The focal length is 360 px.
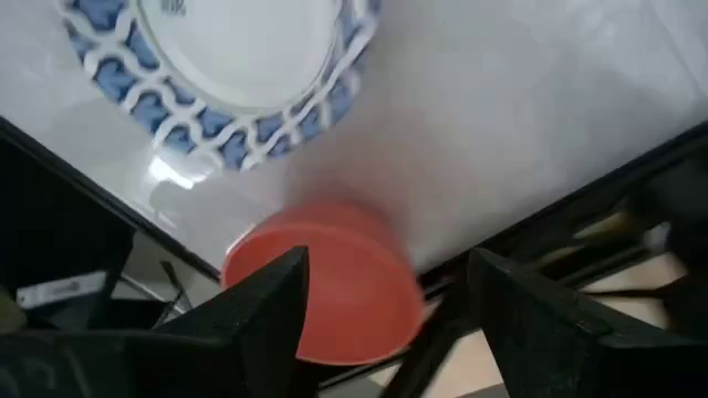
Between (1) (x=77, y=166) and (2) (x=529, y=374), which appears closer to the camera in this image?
(2) (x=529, y=374)

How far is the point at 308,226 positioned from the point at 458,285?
0.161 m

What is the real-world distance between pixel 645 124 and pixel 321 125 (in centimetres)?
22.9

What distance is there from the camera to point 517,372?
0.083 metres

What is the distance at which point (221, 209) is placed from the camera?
14.17 inches

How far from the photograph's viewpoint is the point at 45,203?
37.4cm

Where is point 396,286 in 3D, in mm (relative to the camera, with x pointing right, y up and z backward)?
(38, -81, -334)

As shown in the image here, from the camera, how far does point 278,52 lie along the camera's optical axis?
0.853ft

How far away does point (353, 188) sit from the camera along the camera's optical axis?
0.320m

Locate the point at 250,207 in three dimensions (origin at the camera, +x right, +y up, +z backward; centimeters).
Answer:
(-10.5, -0.7, -35.2)

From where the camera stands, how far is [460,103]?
26.1 cm

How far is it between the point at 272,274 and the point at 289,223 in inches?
7.31

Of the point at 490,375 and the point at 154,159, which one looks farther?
the point at 490,375

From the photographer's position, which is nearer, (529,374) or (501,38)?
(529,374)

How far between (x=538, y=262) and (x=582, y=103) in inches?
5.63

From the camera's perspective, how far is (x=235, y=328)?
0.060 metres

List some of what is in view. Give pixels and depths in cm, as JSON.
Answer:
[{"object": "red bowl", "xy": [333, 290], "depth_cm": 38.2}]

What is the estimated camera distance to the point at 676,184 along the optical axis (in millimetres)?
202
